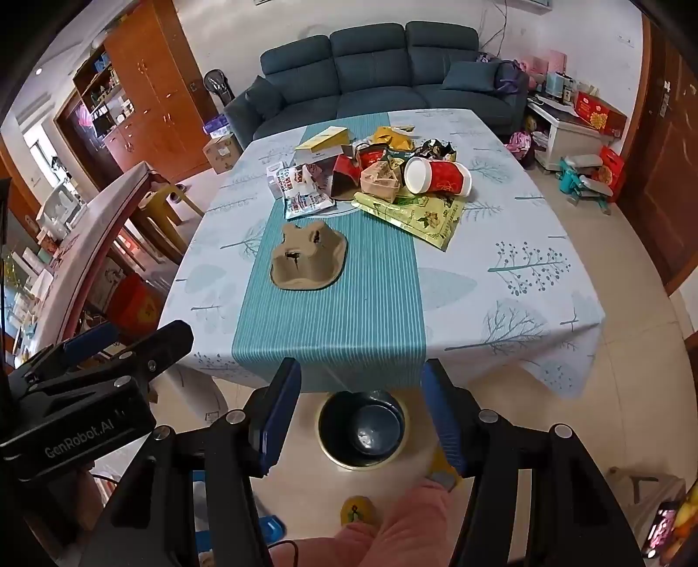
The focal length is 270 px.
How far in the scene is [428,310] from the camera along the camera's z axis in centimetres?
28.8

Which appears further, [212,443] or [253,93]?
[253,93]

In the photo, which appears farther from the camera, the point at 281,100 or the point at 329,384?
the point at 281,100

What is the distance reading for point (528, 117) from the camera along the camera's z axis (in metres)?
1.430

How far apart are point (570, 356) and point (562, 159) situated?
176.0cm

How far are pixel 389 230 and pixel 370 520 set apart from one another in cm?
84.1

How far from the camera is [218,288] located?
0.361 m

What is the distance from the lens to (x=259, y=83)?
4.624 ft

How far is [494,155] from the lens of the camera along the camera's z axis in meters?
0.434

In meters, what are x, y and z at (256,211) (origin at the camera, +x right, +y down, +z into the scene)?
(-0.191, -0.160, 0.445)

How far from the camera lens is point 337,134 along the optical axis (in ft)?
1.590

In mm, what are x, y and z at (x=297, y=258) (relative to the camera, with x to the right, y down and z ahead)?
(-77, -49, 316)

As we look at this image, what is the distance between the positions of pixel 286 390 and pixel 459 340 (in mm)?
210

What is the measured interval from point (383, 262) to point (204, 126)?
2.558 metres

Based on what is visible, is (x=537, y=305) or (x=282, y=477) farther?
(x=282, y=477)

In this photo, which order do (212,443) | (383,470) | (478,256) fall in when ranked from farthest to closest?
1. (383,470)
2. (478,256)
3. (212,443)

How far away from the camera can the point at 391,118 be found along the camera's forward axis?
0.584 m

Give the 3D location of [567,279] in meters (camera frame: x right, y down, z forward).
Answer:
(0.270, -0.025, 0.274)

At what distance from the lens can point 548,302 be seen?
26.5 centimetres

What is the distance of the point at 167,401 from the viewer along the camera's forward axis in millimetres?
991

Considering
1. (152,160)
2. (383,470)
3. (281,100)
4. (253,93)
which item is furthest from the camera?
(152,160)

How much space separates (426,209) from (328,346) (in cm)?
21.9

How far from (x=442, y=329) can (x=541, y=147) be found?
2.006 m
